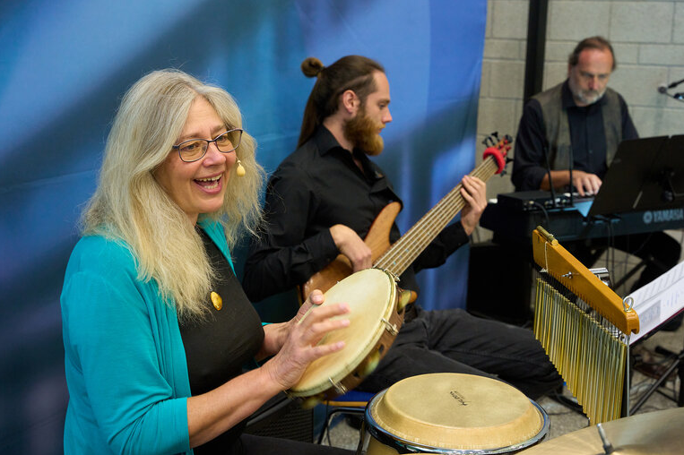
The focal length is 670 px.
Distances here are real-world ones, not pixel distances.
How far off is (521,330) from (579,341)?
1090 millimetres

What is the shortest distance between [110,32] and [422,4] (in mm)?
1568

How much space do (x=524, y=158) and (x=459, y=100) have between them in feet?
2.20

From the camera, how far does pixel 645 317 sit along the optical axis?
1374mm

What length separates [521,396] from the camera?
148 cm

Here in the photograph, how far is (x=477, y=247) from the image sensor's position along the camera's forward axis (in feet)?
12.9

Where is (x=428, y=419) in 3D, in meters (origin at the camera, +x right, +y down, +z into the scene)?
(0.18, 0.39, 1.36)

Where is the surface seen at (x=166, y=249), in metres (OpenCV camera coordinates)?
(-0.35, 0.04, 1.35)

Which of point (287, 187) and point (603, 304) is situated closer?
point (603, 304)

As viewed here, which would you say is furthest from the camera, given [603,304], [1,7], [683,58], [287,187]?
[683,58]

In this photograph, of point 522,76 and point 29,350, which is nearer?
point 29,350

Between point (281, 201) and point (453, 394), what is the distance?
986 mm

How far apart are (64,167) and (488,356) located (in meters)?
1.48

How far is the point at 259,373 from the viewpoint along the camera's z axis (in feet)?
4.35

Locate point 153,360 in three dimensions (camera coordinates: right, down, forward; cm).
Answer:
(-36, 25, 127)

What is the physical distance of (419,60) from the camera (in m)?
2.98

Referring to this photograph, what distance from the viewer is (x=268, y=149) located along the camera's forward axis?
2.37 metres

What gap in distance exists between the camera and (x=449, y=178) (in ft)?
10.9

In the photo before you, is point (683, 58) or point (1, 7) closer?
point (1, 7)

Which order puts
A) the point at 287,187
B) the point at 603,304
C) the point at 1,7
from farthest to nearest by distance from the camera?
the point at 287,187, the point at 1,7, the point at 603,304

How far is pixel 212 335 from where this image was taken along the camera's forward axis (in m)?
1.42

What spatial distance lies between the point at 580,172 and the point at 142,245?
2.61m

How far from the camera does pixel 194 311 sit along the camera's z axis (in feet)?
4.47
